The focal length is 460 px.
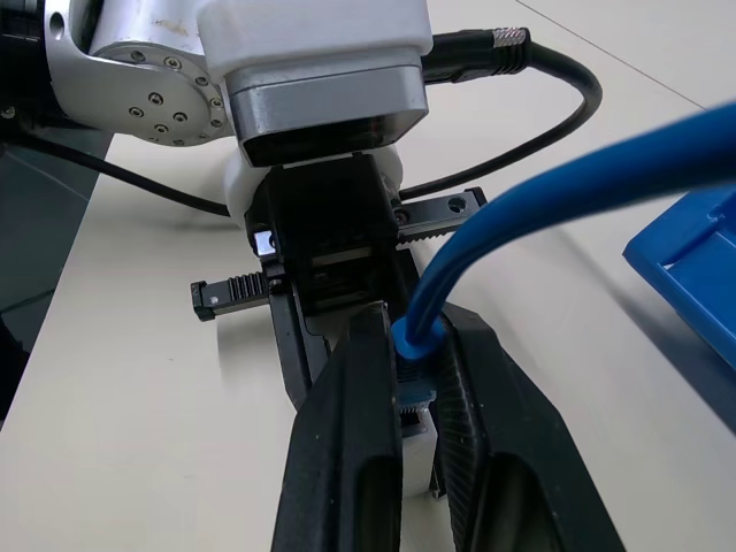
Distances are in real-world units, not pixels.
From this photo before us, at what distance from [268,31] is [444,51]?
4.8cm

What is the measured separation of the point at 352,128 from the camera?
9.5cm

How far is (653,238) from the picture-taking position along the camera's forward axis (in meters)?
0.164

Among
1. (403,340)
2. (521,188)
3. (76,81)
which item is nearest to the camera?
(521,188)

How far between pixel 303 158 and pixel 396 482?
7.8 cm

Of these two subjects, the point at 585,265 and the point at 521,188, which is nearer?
the point at 521,188

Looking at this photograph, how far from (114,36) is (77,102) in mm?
33

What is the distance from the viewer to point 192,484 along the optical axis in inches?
5.65

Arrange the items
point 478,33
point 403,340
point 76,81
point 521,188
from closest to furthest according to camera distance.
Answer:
point 521,188, point 403,340, point 478,33, point 76,81

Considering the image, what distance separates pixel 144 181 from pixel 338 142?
145 mm

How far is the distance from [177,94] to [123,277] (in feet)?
0.283

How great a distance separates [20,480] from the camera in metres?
0.147

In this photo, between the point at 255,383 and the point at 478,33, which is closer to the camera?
the point at 478,33

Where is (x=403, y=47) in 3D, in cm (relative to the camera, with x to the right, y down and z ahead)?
(0.8, -4.4, 8.8)

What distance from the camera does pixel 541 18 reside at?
40.8 centimetres

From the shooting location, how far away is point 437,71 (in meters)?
0.114

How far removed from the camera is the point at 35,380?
0.171 meters

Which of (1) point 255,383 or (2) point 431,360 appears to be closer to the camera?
(2) point 431,360

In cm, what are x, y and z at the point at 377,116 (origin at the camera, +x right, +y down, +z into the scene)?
(0.3, -3.2, 9.0)

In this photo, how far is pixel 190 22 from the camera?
0.518 ft

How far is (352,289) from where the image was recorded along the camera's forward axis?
144 millimetres

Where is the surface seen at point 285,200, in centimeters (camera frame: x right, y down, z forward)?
(-2.1, -2.1, 12.8)

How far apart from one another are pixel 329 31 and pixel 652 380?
165 millimetres
